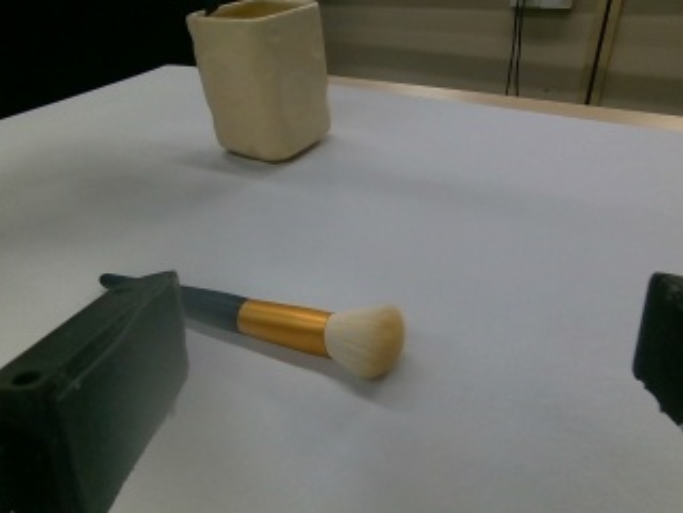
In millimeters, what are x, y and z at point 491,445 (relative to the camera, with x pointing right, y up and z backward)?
(55, -69, -166)

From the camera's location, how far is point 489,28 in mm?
1367

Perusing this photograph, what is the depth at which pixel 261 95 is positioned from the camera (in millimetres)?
340

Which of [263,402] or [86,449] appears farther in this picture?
[263,402]

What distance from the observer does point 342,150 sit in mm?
390

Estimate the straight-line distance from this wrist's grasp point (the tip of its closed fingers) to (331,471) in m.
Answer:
0.090

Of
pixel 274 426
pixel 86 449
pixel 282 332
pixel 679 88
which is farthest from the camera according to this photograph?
pixel 679 88

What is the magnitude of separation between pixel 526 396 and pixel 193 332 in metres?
0.155

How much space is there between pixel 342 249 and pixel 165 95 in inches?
16.25

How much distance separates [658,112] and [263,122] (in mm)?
1351

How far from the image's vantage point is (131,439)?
74 millimetres

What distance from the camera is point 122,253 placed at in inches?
11.56

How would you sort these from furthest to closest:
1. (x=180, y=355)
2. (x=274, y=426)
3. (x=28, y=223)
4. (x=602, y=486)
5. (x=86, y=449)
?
(x=28, y=223), (x=274, y=426), (x=602, y=486), (x=180, y=355), (x=86, y=449)

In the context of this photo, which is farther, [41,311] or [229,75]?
[229,75]

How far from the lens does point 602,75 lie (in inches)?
50.56

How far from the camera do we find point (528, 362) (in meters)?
0.195

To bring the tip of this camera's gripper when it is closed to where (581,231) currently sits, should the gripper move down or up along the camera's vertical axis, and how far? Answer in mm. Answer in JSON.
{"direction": "up", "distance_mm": 21}

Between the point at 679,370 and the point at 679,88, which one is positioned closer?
the point at 679,370

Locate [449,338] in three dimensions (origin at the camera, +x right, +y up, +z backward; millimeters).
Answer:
(49, -38, -210)

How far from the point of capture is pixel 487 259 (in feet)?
0.832

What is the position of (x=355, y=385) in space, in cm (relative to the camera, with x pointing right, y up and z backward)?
(0.6, -5.4, -19.4)

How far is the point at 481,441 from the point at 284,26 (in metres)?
0.294

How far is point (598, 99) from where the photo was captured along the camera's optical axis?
1324 millimetres

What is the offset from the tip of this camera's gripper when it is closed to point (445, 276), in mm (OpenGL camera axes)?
(40, -5, -133)

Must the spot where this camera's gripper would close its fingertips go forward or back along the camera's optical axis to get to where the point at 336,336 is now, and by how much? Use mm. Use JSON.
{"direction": "forward", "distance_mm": 78}

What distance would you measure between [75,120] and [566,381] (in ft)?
1.789

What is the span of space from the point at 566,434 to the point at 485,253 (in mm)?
115
